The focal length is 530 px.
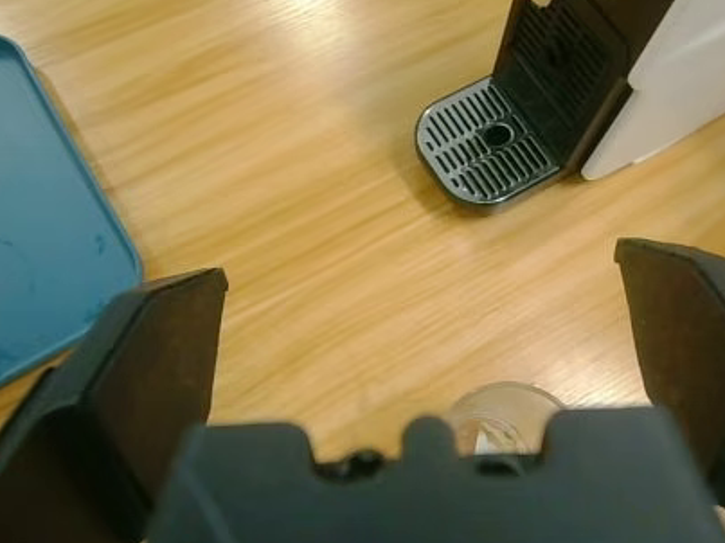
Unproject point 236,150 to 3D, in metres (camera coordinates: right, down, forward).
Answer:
(-0.084, -0.082, 0.379)

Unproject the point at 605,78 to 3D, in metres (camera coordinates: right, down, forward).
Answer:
(0.125, -0.100, 0.272)

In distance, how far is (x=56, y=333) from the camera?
332mm

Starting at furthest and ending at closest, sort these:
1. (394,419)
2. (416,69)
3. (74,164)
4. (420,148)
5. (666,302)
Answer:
(416,69) → (74,164) → (420,148) → (394,419) → (666,302)

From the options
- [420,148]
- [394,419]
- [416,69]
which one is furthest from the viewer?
[416,69]

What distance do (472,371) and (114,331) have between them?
261 mm

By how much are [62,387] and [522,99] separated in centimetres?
32.9

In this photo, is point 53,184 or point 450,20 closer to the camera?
point 53,184

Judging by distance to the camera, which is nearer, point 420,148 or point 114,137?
point 420,148

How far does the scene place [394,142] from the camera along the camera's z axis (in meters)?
0.38

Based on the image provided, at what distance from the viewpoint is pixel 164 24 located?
416 mm

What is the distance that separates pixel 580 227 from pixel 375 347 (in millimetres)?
163

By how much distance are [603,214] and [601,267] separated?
1.54 inches

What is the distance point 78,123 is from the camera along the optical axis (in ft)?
1.27

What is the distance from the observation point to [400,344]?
328 millimetres

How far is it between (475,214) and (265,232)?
0.459 feet

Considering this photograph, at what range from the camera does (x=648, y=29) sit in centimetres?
23.5

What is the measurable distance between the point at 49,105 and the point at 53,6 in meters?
0.09

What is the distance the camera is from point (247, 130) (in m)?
0.38

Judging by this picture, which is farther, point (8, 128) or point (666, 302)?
point (8, 128)

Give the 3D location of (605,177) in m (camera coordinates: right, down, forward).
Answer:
(0.171, -0.067, 0.368)

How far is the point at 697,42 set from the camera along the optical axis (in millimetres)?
245

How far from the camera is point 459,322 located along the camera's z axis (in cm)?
33.2
